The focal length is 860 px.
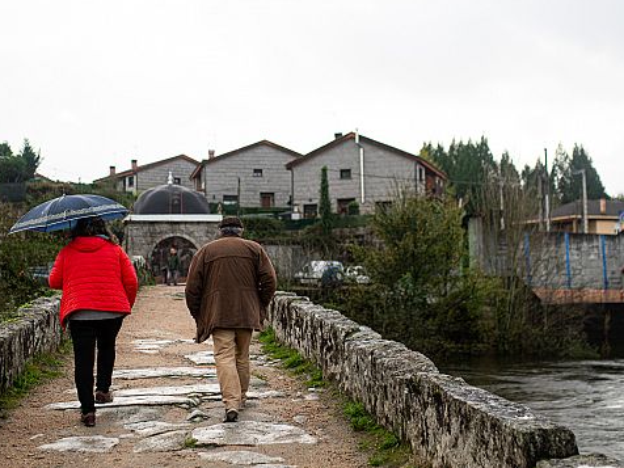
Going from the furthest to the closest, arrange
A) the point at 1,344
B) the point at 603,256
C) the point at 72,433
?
the point at 603,256
the point at 1,344
the point at 72,433

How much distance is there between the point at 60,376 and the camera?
9.91 meters

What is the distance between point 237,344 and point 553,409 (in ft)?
40.3

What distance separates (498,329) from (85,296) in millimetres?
23797

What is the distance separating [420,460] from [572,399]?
1530 cm

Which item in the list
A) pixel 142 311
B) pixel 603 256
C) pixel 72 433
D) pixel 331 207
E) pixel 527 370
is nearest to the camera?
pixel 72 433

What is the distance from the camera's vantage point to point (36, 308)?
1218 cm

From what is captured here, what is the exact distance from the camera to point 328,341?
29.8 ft

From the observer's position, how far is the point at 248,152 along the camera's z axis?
5763cm

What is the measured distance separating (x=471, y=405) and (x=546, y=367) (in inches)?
892

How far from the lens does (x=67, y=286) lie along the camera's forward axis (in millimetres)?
7076

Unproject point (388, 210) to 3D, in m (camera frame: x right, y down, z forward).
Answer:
(2.54, -0.78, 28.60)

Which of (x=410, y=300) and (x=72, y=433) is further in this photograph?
(x=410, y=300)

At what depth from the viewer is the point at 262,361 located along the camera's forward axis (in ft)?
37.0

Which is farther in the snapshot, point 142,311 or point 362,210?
point 362,210

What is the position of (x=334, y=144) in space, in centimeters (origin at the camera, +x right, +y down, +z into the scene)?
(142, -551, 5350)

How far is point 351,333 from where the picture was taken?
28.0ft

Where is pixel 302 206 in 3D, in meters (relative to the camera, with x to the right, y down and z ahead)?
(-0.61, -1.72, 54.20)

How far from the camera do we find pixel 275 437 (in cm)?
646

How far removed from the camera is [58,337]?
12543 mm

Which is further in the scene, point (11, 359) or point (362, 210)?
point (362, 210)

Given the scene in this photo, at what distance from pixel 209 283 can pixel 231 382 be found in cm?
87

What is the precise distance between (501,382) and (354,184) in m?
31.7
